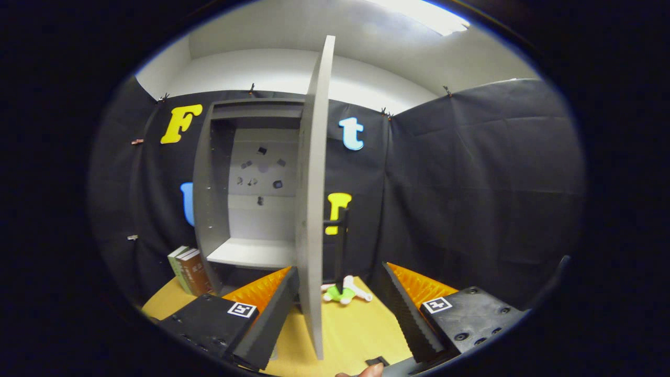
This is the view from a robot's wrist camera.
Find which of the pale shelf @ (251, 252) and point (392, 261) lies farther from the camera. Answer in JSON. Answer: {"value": "point (392, 261)"}
